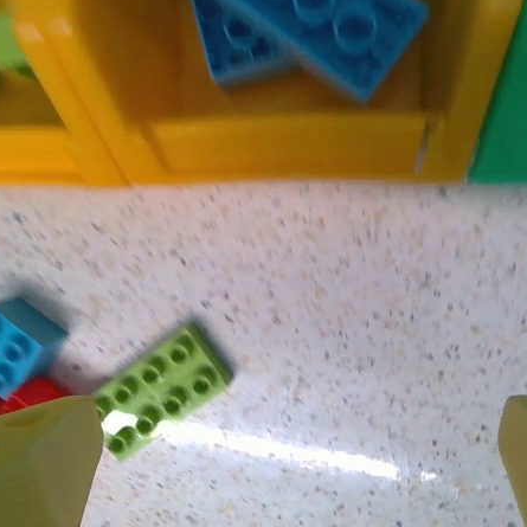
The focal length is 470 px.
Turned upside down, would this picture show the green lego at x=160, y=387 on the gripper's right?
yes

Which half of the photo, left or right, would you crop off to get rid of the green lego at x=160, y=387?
left

